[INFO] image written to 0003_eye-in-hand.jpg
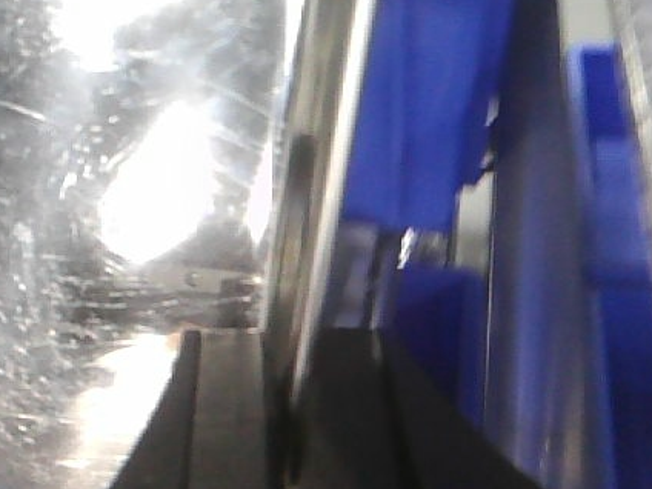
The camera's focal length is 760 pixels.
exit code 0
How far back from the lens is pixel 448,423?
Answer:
3.6 inches
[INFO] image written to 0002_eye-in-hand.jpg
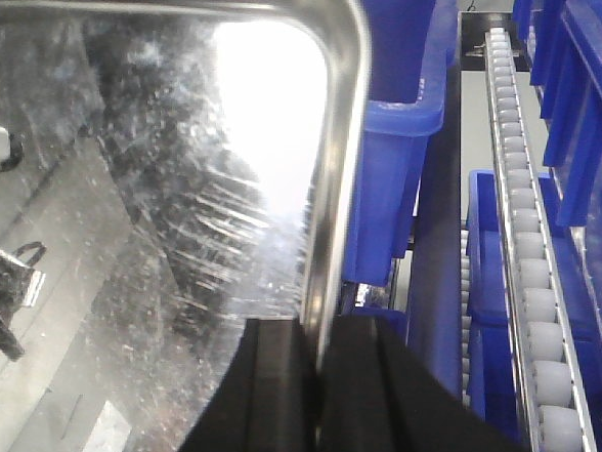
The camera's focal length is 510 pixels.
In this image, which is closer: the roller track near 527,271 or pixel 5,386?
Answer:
pixel 5,386
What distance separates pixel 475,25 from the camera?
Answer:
33.3 inches
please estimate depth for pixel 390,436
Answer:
3.1 inches
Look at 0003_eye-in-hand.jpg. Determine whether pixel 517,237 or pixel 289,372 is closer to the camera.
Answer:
pixel 289,372
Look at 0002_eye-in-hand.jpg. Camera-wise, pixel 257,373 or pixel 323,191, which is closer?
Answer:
pixel 257,373
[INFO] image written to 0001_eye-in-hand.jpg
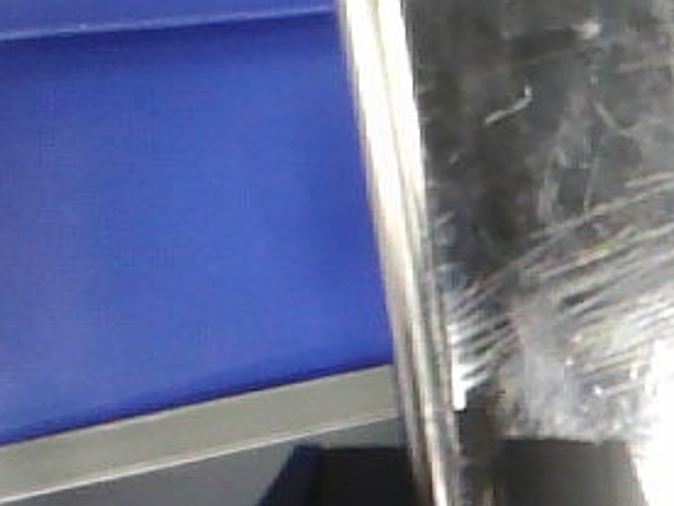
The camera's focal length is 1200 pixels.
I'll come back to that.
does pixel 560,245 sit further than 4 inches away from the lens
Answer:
yes
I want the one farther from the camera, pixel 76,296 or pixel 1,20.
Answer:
pixel 76,296
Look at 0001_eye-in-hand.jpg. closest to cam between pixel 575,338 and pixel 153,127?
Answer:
pixel 575,338
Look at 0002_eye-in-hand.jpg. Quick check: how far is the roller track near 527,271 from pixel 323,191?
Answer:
13.9 inches
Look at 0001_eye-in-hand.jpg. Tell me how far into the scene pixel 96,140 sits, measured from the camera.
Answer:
14.3 inches
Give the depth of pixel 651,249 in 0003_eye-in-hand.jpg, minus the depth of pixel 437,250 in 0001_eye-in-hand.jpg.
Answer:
10.7 inches
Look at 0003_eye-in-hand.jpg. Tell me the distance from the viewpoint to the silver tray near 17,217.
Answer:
6.0 inches
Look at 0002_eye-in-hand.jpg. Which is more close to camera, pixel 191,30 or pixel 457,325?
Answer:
pixel 191,30
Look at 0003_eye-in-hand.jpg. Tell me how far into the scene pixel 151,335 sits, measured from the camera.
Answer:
5.8 inches
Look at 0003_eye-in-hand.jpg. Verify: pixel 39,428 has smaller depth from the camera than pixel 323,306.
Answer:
no
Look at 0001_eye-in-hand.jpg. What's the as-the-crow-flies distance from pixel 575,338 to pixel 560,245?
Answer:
0.4 inches
